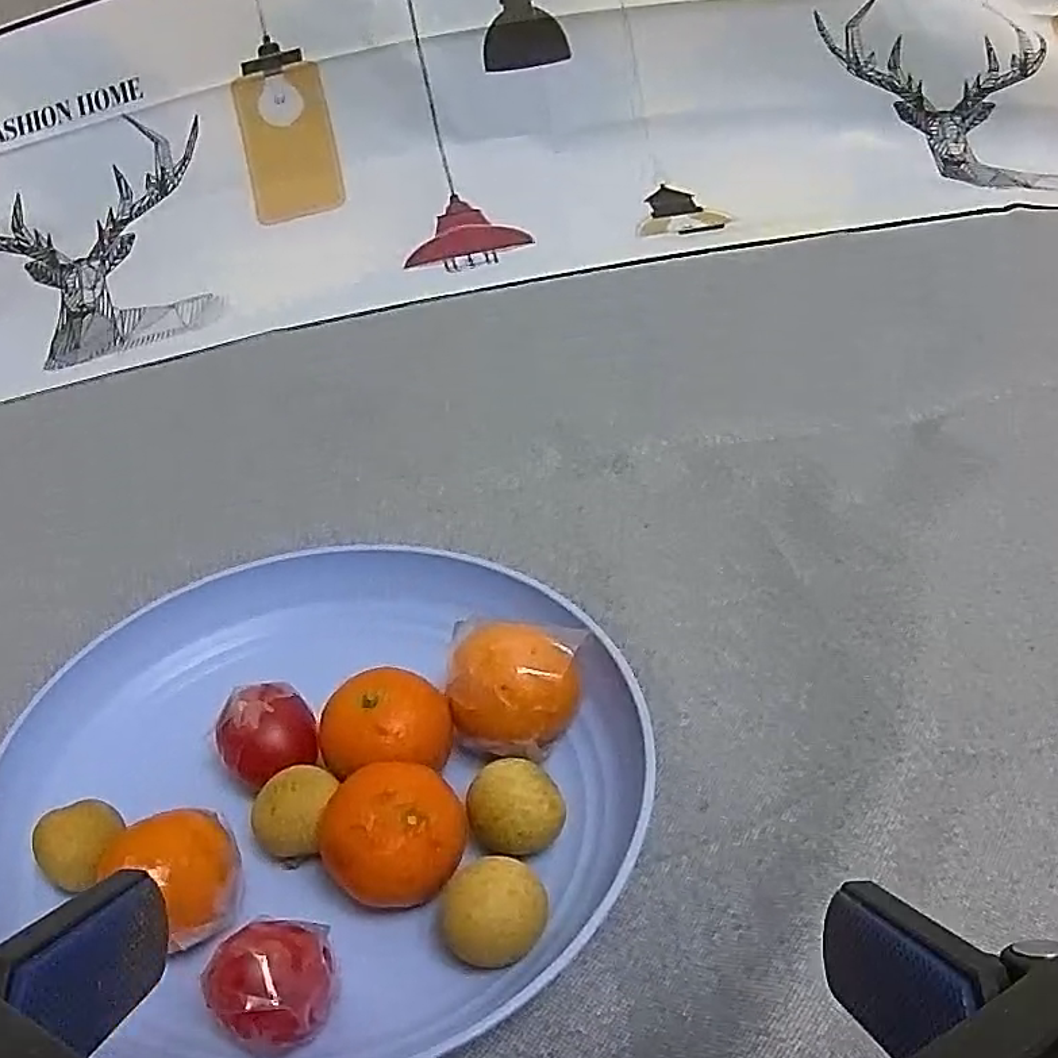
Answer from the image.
Which border of the frame, left or right, lies furthest from the blue plate @ (119, 724)?
right
Starting at the middle of the photo, does the path to the blue plate @ (119, 724) head away from or towards the right border?
away from
